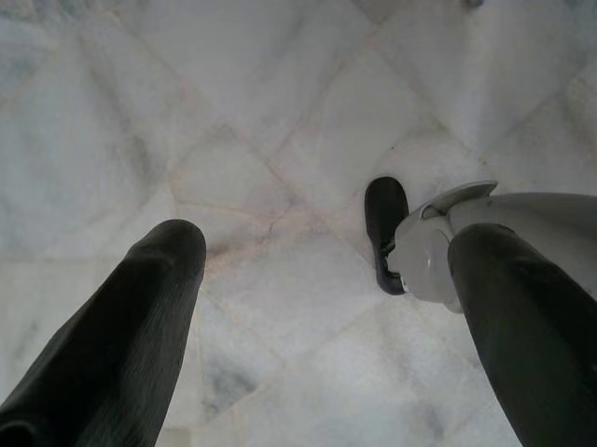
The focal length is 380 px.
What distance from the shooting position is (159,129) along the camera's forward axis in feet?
2.059

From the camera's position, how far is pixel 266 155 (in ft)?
2.027

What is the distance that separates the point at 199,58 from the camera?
0.615 metres

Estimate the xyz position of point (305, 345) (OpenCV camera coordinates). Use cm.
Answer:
(0.7, 20.5, 63.2)

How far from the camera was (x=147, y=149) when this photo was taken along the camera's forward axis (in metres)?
0.631

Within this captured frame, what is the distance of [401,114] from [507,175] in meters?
0.195

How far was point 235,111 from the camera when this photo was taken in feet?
2.023

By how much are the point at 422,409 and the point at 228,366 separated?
1.088 ft

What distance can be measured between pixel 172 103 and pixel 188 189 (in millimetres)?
143

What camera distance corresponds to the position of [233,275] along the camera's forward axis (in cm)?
63.2

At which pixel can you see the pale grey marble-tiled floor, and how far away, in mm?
(279, 103), 612 mm

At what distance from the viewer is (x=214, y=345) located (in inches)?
25.26

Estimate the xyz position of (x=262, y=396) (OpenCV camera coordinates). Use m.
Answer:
(-0.066, 0.296, 0.642)

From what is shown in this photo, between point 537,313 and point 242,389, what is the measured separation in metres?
0.651

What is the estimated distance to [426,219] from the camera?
0.315 m
